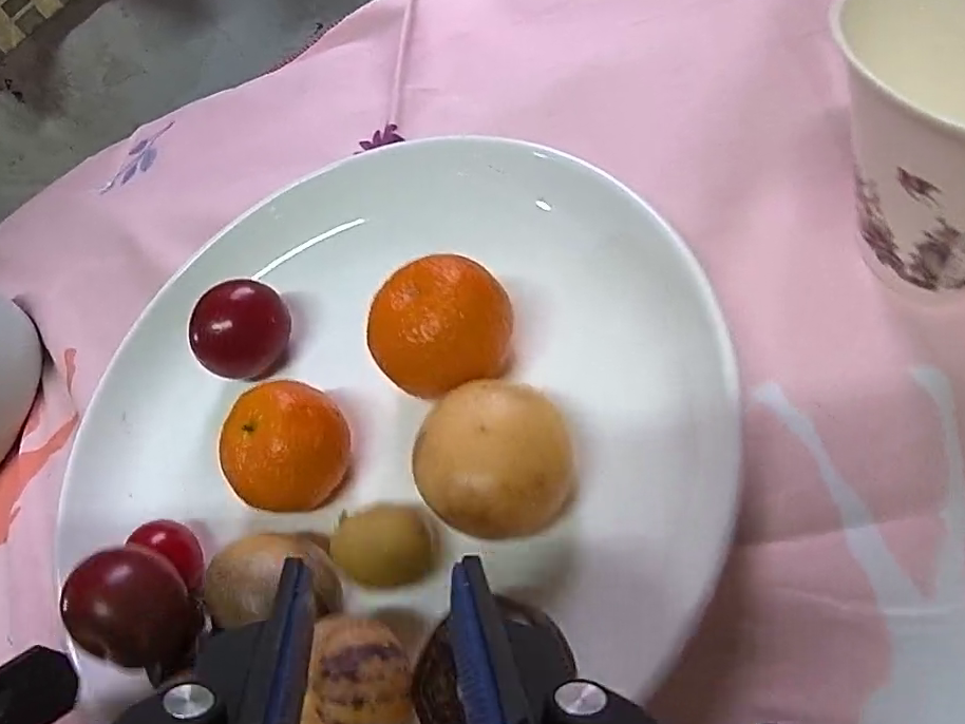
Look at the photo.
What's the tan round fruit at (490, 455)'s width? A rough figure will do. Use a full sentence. To fit around the tan round fruit at (490, 455), the fingers should spread 44 millimeters.
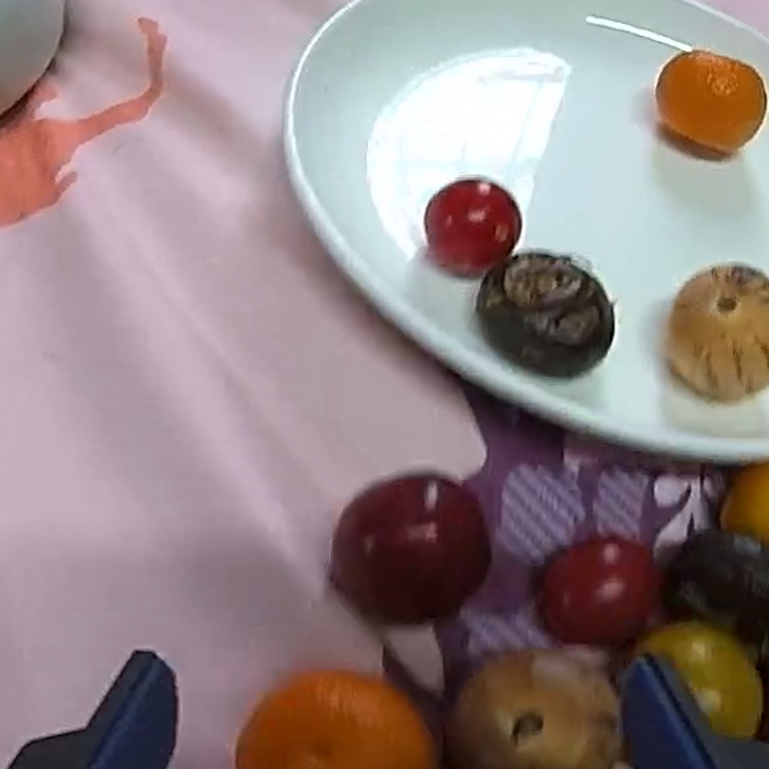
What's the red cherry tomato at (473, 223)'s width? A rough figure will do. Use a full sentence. To fit around the red cherry tomato at (473, 223), the fingers should spread 31 millimeters.
